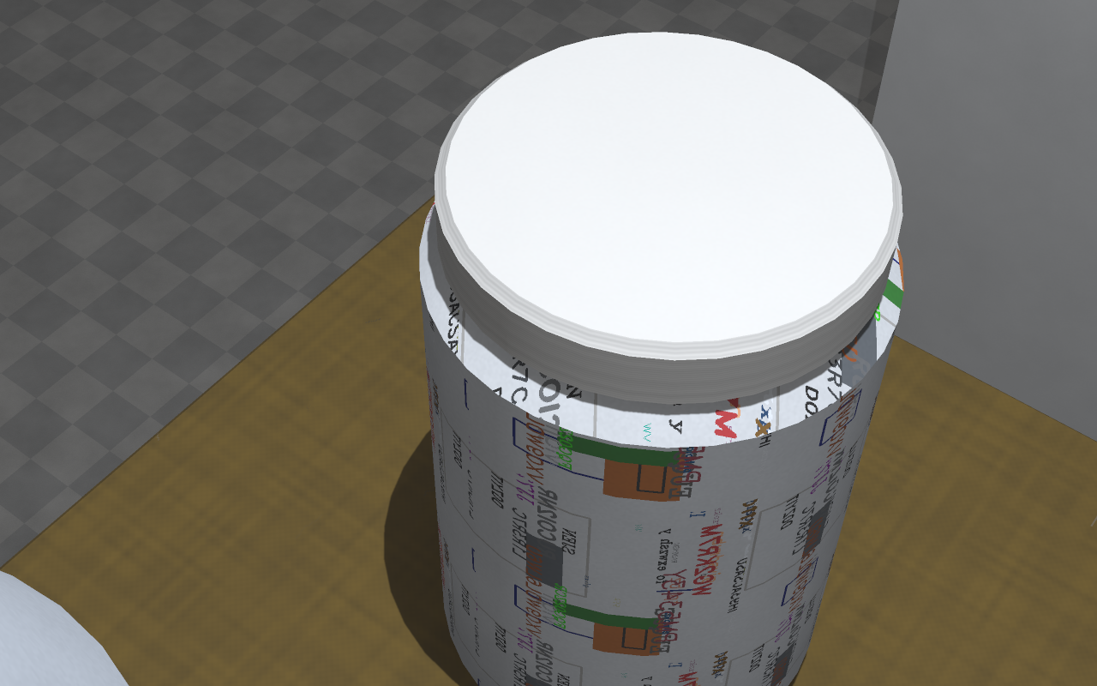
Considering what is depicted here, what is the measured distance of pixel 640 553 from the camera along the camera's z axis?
0.919 ft

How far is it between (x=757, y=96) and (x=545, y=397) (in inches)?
2.73

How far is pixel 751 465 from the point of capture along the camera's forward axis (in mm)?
263

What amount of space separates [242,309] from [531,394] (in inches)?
44.87

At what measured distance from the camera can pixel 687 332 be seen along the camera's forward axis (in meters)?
0.245

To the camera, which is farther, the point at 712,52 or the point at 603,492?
the point at 712,52

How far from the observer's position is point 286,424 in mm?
406

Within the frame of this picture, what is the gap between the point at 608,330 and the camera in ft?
0.806

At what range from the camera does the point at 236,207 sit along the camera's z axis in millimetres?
1450

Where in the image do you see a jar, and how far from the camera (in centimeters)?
(652, 359), 24.5 centimeters

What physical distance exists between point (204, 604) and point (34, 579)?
4.2 centimetres

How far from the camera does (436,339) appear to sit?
0.275 metres

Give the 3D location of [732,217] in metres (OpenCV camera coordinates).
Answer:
(0.031, -0.021, 0.262)

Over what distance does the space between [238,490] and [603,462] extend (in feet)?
0.519

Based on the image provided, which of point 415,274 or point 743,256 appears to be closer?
point 743,256

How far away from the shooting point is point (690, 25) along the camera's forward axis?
1632mm

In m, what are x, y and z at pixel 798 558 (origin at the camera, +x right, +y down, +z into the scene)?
(0.048, 0.041, 0.299)

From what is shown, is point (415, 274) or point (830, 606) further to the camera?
point (415, 274)
